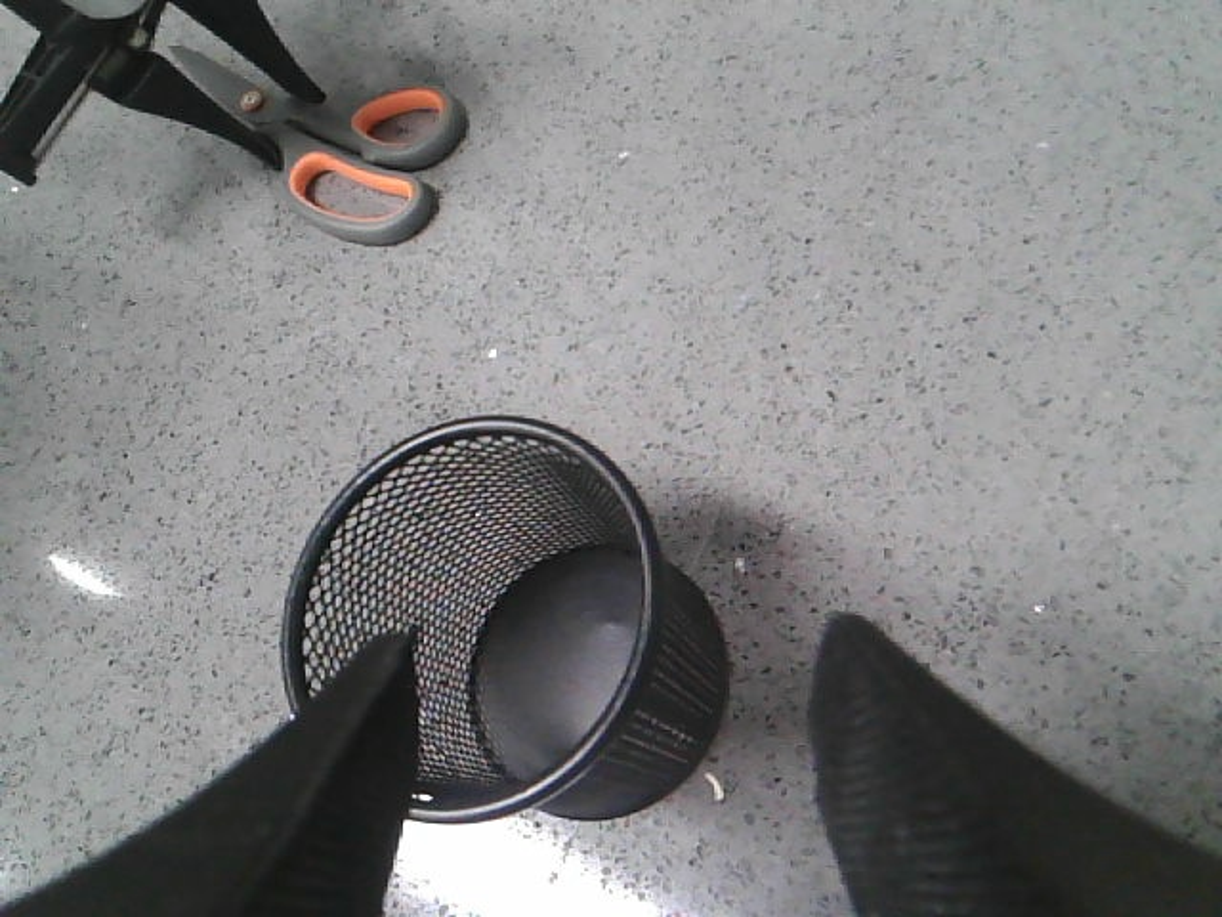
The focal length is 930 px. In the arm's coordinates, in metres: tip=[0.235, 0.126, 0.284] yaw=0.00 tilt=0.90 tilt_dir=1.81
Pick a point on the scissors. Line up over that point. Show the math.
Scissors: at (354, 163)
Where the gripper would land: (801, 829)
Gap right in the picture ≈ -0.150 m
Gap up in the picture ≈ 0.265 m
Picture right, in the arm's axes = (cos(yaw), sin(yaw)) = (cos(0.00), sin(0.00)) = (1.000, 0.000)
Picture up, in the arm's axes = (-sin(yaw), cos(yaw)) = (0.000, 1.000)
Move = gap right * picture right + gap up * picture up = -0.150 * (1.000, 0.000) + 0.265 * (0.000, 1.000) = (-0.150, 0.265) m
New position = tip + move = (0.235, 0.126) + (-0.150, 0.265) = (0.085, 0.391) m
Length of the move = sqrt((-0.150)^2 + 0.265^2) = 0.305 m
Lined up before moving (within 0.02 m)? 0.305 >= 0.02, so no
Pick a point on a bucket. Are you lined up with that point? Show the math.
Bucket: at (678, 707)
Where the gripper would land: (801, 829)
Gap right in the picture ≈ -0.020 m
Gap up in the picture ≈ 0.024 m
Picture right, in the arm's axes = (cos(yaw), sin(yaw)) = (cos(0.00), sin(0.00)) = (1.000, 0.000)
Picture up, in the arm's axes = (-sin(yaw), cos(yaw)) = (0.000, 1.000)
Move = gap right * picture right + gap up * picture up = -0.020 * (1.000, 0.000) + 0.024 * (0.000, 1.000) = (-0.020, 0.024) m
New position = tip + move = (0.235, 0.126) + (-0.020, 0.024) = (0.215, 0.150) m
Length of the move = sqrt((-0.020)^2 + 0.024^2) = 0.031 m
Lined up (within 0.02 m)? 0.031 >= 0.02, so no
